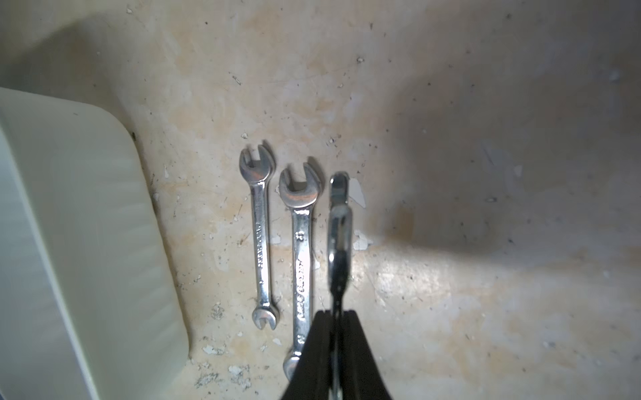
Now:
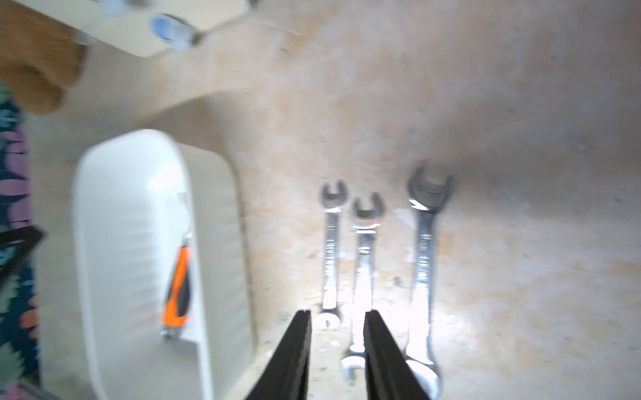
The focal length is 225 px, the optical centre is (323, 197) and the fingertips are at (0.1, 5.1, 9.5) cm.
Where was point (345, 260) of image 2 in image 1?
[280, 246]
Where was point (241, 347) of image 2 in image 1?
[170, 346]
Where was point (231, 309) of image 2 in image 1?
[148, 306]
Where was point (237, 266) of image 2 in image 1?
[151, 255]
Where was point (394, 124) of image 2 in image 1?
[331, 52]
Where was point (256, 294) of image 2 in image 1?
[184, 286]
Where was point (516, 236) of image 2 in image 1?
[499, 214]
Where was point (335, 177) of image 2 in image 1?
[258, 137]
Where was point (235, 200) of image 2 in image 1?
[139, 172]
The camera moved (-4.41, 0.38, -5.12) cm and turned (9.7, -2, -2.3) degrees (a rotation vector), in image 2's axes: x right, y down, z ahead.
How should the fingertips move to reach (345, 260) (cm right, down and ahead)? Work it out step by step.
Match in image 1: (280, 246)
Lens distortion: small
Without the rotation = (280, 246) rotated by (-9.7, 2, 2.3) degrees = (283, 286)
Shift in x = 283 - 345 = -62 px
Pixels from centre = 283 - 323 = -40 px
Depth = (focal length * move right - pixels from centre * move ahead) / shift = (225 * (-4.41) - (-40) * (-5.12)) / (-62) = (-992.25 - 204.8) / (-62) = -1197.05 / (-62) = 19.3 cm
Right of the camera ~ 1.9 cm
Down from the camera ~ 5.0 cm
From the fingertips = (right, down, depth) - fingertips = (1.9, 5.0, 19.3) - (0.1, 5.1, 9.5) = (1.8, -0.1, 9.8) cm
Between the fingers? no
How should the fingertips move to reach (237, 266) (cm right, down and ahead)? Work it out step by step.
Match in image 1: (151, 255)
Lens distortion: small
Without the rotation = (151, 255) rotated by (-9.7, 2, 2.3) degrees = (151, 288)
Shift in x = 151 - 237 = -86 px
Pixels from centre = 151 - 323 = -172 px
Depth = (focal length * move right - pixels from centre * move ahead) / shift = (225 * (-4.41) - (-172) * (-5.12)) / (-86) = (-992.25 - 880.64) / (-86) = -1872.89 / (-86) = 21.8 cm
Right of the camera ~ -8.3 cm
Down from the camera ~ 6.2 cm
From the fingertips = (right, down, depth) - fingertips = (-8.3, 6.2, 21.8) - (0.1, 5.1, 9.5) = (-8.4, 1.1, 12.3) cm
Between the fingers? no
